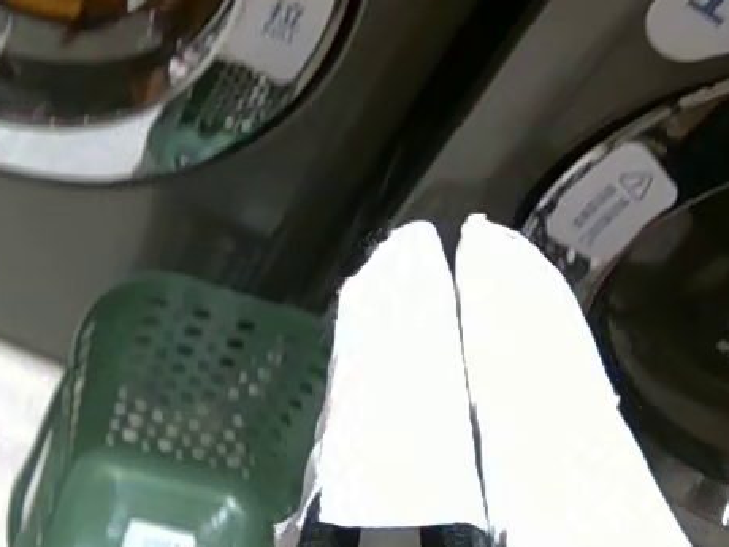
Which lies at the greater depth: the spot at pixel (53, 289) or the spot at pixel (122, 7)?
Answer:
The spot at pixel (53, 289).
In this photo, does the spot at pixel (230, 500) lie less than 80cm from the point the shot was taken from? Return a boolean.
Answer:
False
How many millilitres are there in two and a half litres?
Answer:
2,500 millilitres
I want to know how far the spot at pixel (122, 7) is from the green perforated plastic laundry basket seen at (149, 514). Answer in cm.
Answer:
55.1cm.
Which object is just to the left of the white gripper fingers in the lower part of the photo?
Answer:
A green plastic basket with holes is to the left of the gripper fingers.
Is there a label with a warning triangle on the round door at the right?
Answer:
Yes, a pale label there shows a warning triangle.
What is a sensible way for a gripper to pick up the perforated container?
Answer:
Pinch it by the rim
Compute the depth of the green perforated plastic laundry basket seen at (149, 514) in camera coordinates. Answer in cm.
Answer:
106.7cm.
